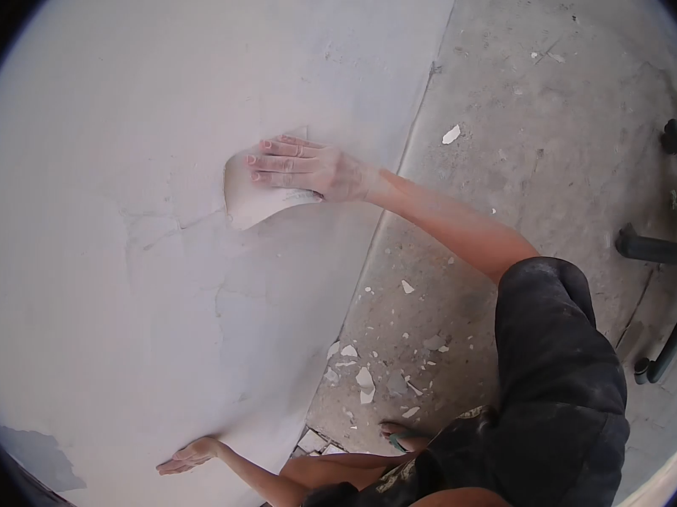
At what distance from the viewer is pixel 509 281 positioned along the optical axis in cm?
24.0

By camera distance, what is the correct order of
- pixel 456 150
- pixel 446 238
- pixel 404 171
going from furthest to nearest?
1. pixel 404 171
2. pixel 456 150
3. pixel 446 238

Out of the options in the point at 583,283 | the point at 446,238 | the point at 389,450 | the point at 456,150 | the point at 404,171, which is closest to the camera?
the point at 583,283

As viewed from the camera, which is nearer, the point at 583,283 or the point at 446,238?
the point at 583,283

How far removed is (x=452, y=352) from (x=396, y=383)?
0.173 meters

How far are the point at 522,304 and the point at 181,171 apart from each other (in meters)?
0.341

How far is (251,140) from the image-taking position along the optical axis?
0.237m

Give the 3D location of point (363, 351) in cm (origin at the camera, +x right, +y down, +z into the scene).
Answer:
(6.2, 25.2, 63.6)

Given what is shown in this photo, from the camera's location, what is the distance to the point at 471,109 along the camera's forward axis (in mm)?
421

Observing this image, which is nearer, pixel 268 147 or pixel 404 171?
pixel 268 147

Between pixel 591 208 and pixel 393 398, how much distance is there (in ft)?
2.132

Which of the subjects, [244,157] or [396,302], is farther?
[396,302]

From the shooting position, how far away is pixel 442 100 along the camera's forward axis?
1.470ft

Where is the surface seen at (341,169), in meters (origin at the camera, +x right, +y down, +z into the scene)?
(0.003, -0.096, 0.287)

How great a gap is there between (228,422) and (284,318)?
26.7cm

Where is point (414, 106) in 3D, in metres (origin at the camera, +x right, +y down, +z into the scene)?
(0.155, -0.310, 0.465)

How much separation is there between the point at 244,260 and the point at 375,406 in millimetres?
579

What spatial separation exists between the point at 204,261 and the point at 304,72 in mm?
238

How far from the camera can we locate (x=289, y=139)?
265mm

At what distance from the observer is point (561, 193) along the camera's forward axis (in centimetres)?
34.7

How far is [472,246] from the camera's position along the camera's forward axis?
0.917ft

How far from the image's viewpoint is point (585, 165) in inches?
12.09

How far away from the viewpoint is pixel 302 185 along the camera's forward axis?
0.915 ft
